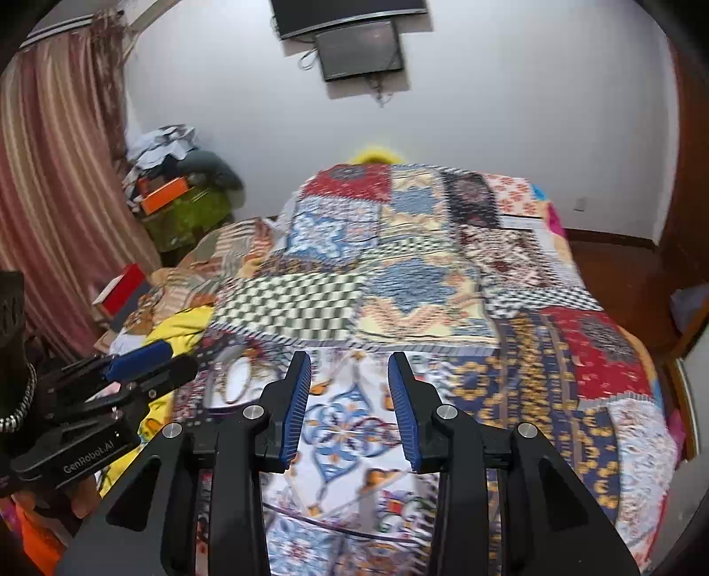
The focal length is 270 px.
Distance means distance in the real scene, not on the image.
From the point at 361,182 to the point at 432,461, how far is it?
729mm

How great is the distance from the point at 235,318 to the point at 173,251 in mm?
1487

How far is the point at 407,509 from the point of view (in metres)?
0.180

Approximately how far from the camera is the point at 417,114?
1.117m

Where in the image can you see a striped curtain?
(52, 177)

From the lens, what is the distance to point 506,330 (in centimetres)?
28.3

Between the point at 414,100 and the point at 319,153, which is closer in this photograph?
the point at 414,100

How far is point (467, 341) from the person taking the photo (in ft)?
0.906

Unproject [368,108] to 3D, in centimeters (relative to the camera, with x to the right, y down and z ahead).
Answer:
(11.2, -93.0, 115.1)

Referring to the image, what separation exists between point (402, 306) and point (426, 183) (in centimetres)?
47.8

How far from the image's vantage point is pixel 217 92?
116.7 cm

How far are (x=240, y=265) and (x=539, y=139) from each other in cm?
156.2

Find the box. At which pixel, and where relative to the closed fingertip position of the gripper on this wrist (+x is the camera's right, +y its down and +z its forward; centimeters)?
(231, 380), offset (-13.7, 6.7, 16.5)

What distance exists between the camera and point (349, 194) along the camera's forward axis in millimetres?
683

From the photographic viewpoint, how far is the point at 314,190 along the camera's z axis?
0.696 m

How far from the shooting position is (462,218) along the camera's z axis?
0.596 metres

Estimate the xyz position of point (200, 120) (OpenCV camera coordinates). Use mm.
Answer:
(-919, -1088, 1296)

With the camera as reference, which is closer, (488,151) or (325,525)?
(325,525)
